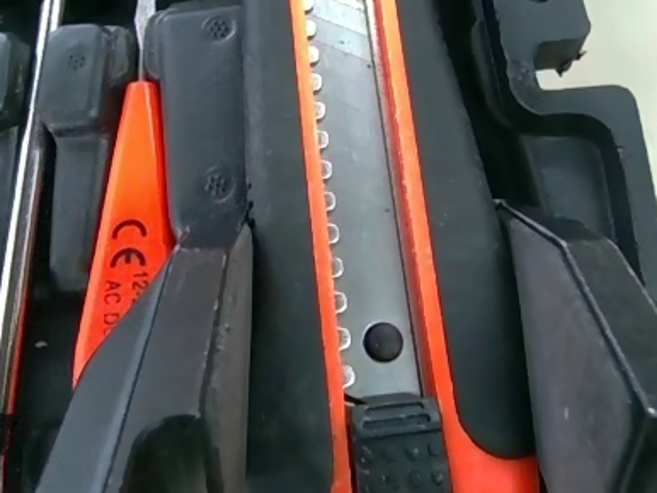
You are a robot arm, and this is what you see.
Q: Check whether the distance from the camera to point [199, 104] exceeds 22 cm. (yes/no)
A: no
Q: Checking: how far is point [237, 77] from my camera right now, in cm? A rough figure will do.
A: From where the picture was taken, point [237, 77] is about 11 cm away.
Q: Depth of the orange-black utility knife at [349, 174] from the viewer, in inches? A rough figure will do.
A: The range from the camera to the orange-black utility knife at [349, 174] is 4 in.
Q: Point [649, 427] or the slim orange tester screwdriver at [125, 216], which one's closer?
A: Out of the slim orange tester screwdriver at [125, 216] and point [649, 427], closest to the camera is point [649, 427].
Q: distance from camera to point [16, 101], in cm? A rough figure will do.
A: From the lens, point [16, 101] is about 12 cm away.
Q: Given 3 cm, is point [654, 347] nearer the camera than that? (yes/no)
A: no
